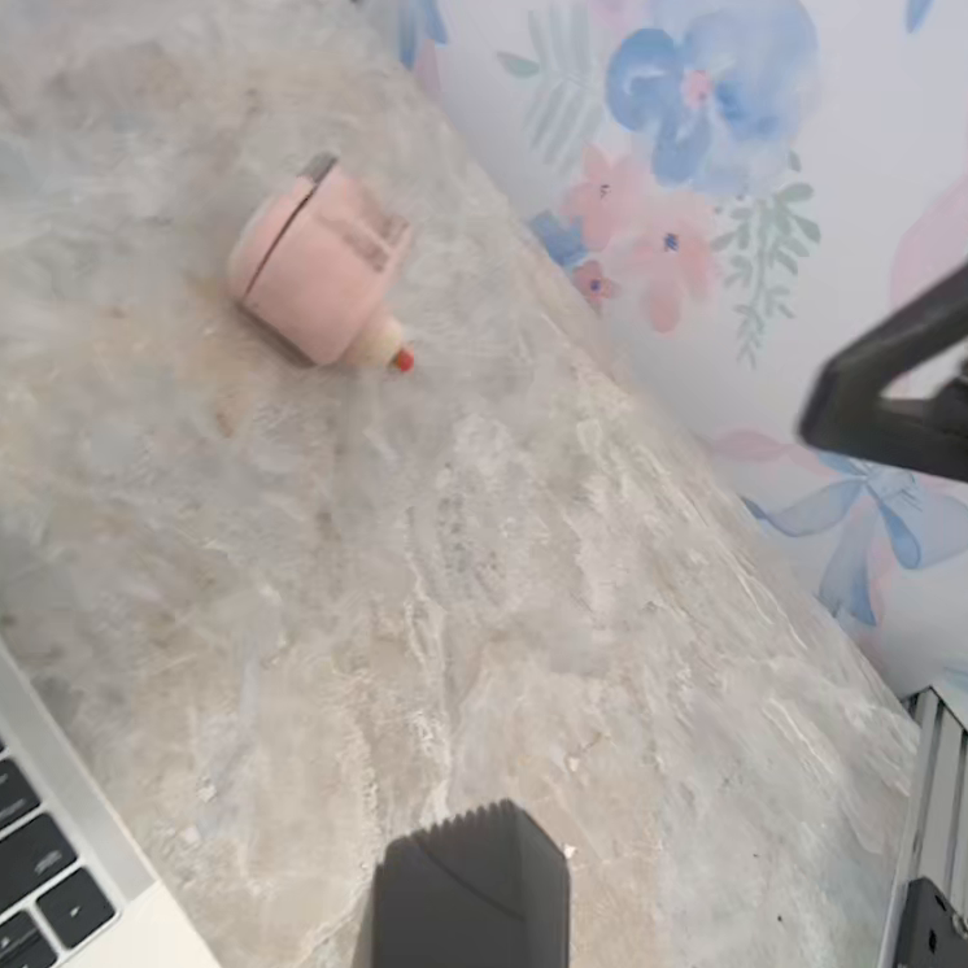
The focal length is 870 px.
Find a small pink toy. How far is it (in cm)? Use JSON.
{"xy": [312, 271], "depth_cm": 40.1}
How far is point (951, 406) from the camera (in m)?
0.18
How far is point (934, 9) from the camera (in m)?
0.55
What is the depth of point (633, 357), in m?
0.73
